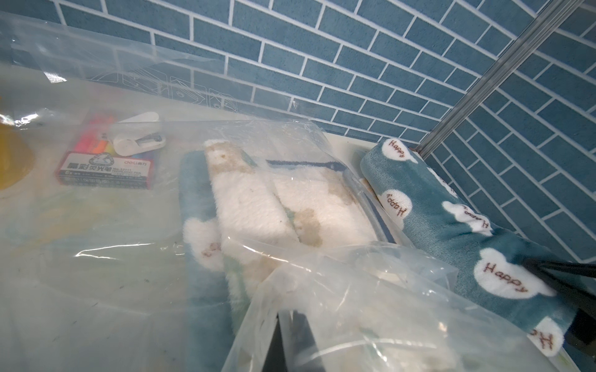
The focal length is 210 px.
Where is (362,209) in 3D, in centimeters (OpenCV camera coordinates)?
(9.5, 1.4, 28.0)

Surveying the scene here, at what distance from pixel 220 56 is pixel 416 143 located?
1.998 feet

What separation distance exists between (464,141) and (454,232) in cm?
40.4

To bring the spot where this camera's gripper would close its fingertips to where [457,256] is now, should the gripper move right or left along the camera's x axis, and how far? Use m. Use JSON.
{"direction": "right", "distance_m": 0.239}

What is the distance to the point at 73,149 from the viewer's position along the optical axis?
0.870ft

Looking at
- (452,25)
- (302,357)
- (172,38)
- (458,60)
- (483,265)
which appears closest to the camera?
(302,357)

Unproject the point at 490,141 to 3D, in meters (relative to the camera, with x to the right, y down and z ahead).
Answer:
(0.506, -0.135, 0.529)

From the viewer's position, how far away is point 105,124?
1.004ft

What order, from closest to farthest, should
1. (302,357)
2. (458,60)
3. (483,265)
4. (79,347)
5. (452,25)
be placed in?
(302,357) < (79,347) < (483,265) < (452,25) < (458,60)

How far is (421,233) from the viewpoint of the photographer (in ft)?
1.09

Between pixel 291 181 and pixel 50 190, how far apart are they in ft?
0.91

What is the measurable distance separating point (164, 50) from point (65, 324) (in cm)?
38.2

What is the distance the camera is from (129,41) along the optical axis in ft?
1.10

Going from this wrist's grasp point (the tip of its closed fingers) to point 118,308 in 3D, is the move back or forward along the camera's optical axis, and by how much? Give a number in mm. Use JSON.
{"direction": "forward", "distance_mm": 103}

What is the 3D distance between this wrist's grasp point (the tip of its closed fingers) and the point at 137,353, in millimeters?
182

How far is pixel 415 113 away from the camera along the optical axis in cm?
57.7

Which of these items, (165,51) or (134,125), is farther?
(165,51)

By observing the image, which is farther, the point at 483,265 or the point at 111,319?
the point at 483,265

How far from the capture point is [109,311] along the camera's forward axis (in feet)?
0.64

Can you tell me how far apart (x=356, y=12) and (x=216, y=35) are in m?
0.25

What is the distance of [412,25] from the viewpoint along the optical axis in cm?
41.2

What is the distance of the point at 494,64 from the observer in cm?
50.7

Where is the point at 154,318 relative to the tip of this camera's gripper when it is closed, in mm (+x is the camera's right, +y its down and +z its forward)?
(-134, 59, 108)

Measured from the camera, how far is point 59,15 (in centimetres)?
30.3

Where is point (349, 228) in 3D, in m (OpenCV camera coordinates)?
(0.066, 0.033, 0.241)

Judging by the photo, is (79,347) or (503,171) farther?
(503,171)
